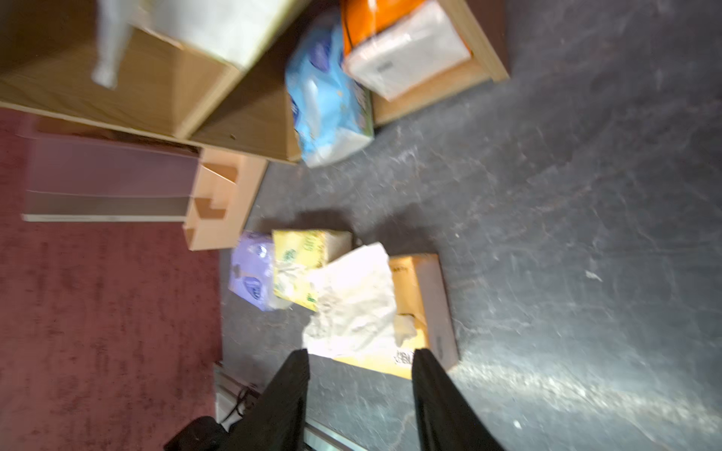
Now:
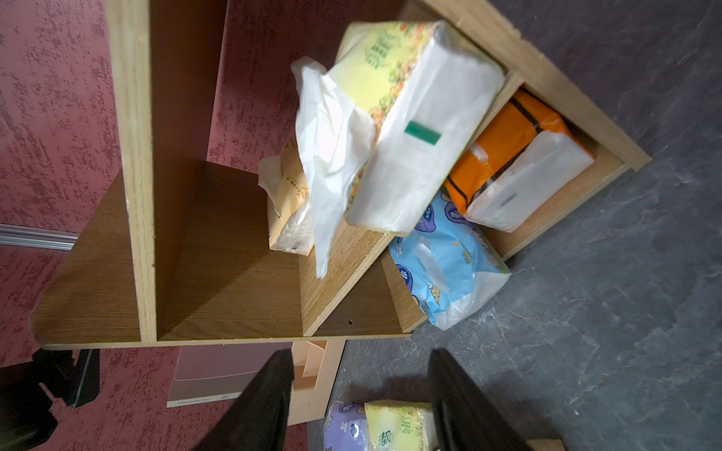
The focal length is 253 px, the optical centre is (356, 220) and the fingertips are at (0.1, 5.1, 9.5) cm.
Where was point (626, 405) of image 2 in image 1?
[498, 228]
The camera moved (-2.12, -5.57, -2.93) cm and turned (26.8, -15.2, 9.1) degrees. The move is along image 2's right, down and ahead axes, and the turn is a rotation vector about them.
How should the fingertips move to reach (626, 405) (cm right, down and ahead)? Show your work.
In image 1: (498, 228)
Lens distortion: small, but non-square pixels can throw off triangulation
Depth ≈ 18.7 cm
Right of the camera ≈ 20.0 cm
Down from the camera ≈ 12.8 cm
From the fingertips = (right, down, depth) - fingertips = (20.0, 12.8, 18.7) - (0.1, 5.1, 9.5) = (19.9, 7.7, 9.2) cm
Between the fingers? no
